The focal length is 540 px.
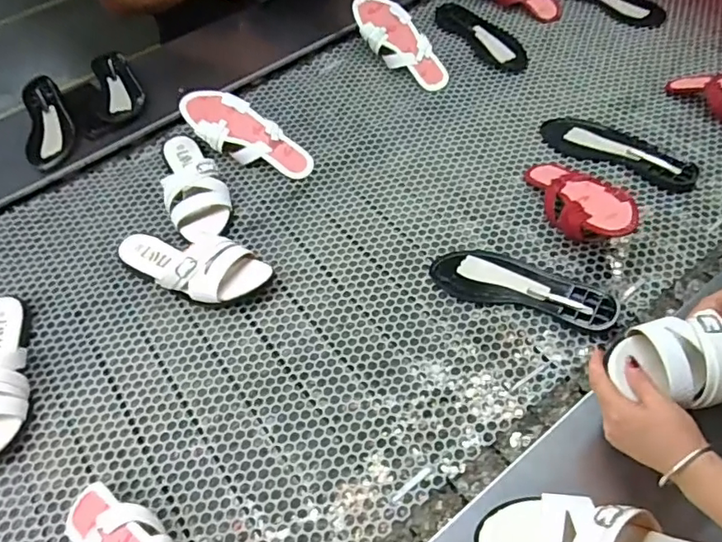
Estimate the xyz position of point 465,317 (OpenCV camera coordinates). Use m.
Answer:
(0.145, 0.064, 0.735)

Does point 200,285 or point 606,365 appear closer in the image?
point 606,365

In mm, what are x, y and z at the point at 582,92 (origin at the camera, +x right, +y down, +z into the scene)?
(408, -327, 980)

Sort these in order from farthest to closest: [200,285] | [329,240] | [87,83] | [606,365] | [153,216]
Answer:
[87,83], [153,216], [329,240], [200,285], [606,365]

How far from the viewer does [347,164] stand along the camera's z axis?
0.945 meters

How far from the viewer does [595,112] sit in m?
0.944

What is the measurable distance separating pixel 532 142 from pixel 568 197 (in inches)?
7.70

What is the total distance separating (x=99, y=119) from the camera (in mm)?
1006

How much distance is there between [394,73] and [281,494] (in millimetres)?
784

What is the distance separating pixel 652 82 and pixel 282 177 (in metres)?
0.698

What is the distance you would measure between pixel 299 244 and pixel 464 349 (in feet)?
1.024

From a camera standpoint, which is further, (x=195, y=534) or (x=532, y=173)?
(x=532, y=173)

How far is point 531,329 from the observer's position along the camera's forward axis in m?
0.708

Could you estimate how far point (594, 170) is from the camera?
86.2cm

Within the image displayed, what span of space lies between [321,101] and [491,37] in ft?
1.190

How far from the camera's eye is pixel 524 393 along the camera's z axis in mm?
657

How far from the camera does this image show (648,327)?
21.58 inches

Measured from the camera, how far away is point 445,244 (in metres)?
0.817

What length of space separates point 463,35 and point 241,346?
0.764 metres

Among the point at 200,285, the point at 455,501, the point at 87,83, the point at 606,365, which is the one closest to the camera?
the point at 606,365

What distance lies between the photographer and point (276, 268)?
32.52 inches

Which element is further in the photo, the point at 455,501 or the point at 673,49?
the point at 673,49

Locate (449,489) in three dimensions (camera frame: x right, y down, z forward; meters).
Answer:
(0.100, 0.247, 0.601)
